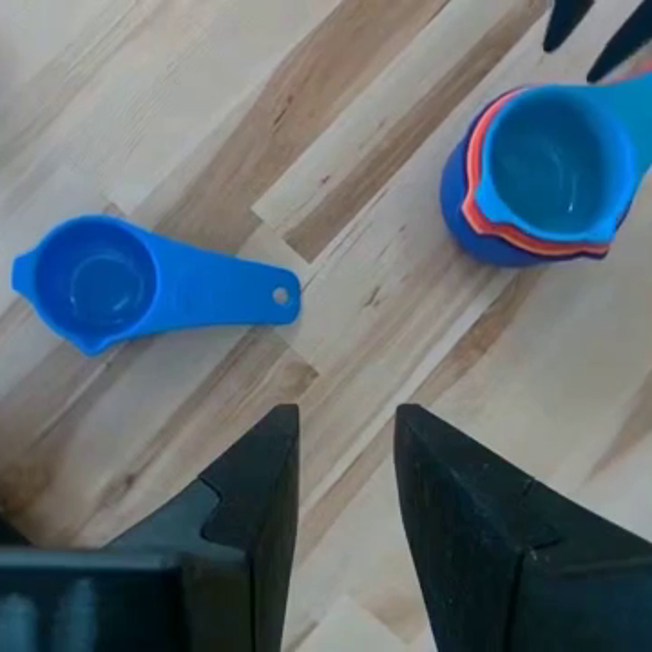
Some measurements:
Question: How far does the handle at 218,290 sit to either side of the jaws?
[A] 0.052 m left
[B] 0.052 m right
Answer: A

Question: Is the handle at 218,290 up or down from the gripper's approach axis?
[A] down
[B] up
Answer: A

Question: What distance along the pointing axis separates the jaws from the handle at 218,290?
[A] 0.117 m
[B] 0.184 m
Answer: B

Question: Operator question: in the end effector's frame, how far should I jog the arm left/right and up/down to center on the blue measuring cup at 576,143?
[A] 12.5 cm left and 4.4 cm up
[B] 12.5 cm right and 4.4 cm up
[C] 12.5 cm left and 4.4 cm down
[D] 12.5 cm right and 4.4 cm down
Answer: B

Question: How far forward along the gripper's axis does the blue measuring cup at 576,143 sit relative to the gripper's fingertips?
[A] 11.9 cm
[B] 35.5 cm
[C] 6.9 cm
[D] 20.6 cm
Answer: D

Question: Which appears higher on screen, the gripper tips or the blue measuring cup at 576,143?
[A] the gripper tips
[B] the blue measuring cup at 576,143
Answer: B

